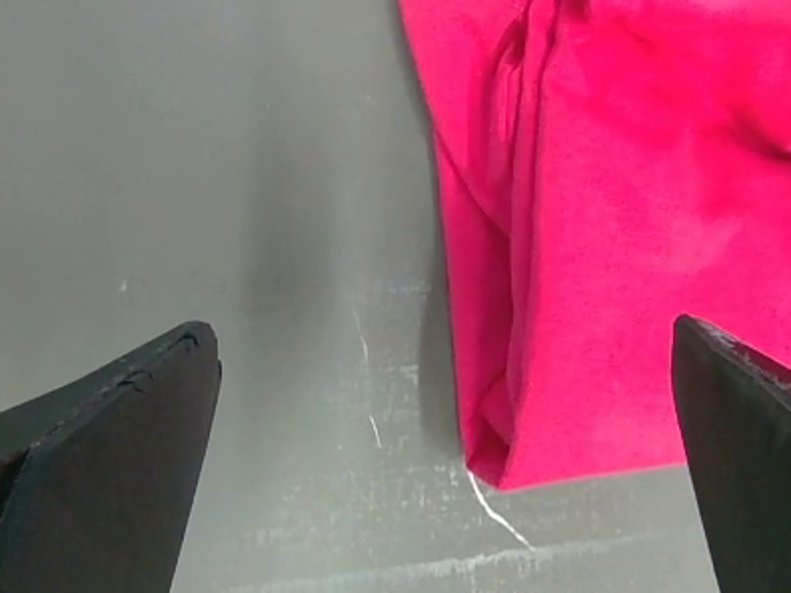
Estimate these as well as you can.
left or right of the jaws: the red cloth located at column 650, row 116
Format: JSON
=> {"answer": "right"}
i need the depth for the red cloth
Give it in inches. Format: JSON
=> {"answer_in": 9.2}
